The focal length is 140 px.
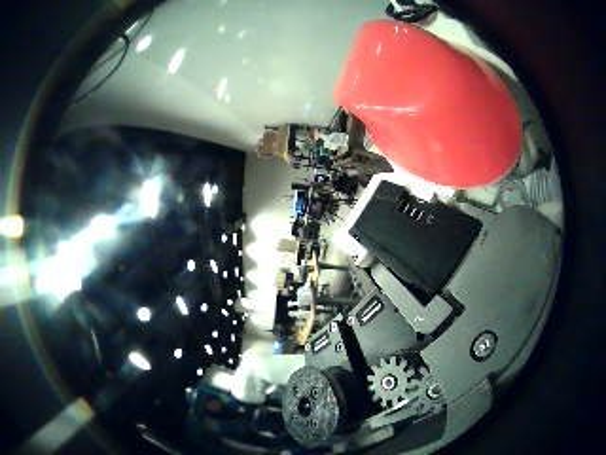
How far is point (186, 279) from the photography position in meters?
3.406

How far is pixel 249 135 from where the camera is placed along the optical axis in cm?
276.0

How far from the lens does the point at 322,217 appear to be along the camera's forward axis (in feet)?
15.607

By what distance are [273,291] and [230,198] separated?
482.9 centimetres

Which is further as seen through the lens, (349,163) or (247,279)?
(247,279)

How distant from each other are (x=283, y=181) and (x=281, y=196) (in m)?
0.649

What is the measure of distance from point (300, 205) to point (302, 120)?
3398 mm

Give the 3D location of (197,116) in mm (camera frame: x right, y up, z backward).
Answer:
(-1610, 1686, -1549)

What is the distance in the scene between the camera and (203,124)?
6.295 ft

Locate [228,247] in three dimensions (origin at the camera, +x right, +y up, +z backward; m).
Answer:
(-3.100, -0.958, -5.645)

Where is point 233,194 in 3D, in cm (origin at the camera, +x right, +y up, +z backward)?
(-287.3, 130.0, -570.1)

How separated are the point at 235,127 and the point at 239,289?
23.641 ft

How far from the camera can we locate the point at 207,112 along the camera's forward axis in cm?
147.1

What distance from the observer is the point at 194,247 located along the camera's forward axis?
3.746 m

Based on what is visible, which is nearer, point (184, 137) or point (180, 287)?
point (184, 137)

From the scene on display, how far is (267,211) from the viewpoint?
6260 millimetres

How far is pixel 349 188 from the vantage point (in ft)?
9.236

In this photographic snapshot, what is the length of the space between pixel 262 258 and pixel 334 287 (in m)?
4.352

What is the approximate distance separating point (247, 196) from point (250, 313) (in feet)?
20.365

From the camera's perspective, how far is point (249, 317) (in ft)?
22.135

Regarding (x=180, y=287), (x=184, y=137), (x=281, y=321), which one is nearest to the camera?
(x=281, y=321)

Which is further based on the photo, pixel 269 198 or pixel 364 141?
pixel 269 198

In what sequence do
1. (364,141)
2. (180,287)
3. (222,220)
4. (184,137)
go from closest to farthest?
1. (364,141)
2. (184,137)
3. (180,287)
4. (222,220)
